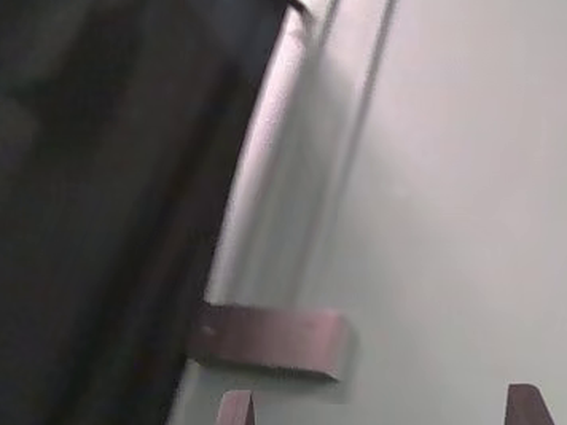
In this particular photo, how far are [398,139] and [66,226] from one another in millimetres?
516

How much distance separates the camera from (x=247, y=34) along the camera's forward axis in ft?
3.914

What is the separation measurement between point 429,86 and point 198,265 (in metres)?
0.473

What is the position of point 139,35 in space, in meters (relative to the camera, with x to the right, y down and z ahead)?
(-0.234, -0.290, 1.030)

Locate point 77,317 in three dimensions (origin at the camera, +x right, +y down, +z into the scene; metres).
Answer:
(-0.289, 0.147, 0.921)

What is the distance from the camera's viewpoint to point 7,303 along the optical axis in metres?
0.867

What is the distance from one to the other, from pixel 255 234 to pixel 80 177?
0.290m

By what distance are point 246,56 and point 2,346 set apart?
0.643 m

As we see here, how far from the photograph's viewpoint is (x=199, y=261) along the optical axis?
1.030 metres

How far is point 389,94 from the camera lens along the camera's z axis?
3.423 ft

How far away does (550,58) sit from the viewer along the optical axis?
2.949 ft

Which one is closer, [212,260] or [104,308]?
[104,308]

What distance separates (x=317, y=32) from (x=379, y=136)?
328 millimetres

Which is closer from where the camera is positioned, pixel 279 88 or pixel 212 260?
pixel 212 260

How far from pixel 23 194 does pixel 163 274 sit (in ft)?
0.773

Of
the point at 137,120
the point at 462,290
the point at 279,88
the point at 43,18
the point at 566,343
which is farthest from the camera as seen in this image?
the point at 279,88

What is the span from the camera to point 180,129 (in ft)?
3.496

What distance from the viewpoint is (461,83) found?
970 millimetres

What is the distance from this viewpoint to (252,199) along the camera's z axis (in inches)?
43.29

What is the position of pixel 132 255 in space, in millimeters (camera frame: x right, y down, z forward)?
(-227, 64, 981)

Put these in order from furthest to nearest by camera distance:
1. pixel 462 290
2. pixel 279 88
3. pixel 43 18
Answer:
pixel 279 88
pixel 43 18
pixel 462 290

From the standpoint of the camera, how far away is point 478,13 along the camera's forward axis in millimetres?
1016

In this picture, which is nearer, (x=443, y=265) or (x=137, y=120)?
(x=443, y=265)
